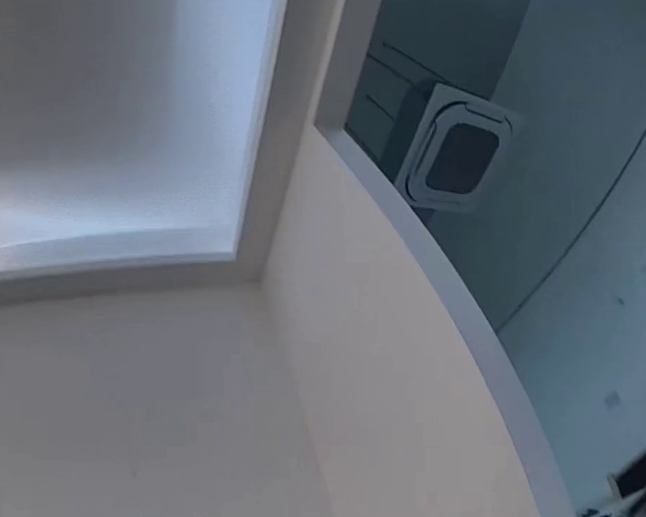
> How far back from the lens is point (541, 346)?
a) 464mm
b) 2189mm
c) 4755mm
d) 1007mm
c
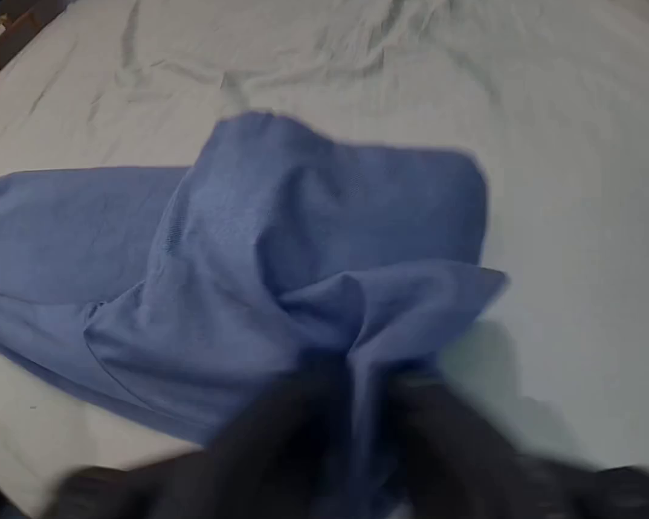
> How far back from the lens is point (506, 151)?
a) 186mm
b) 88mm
a
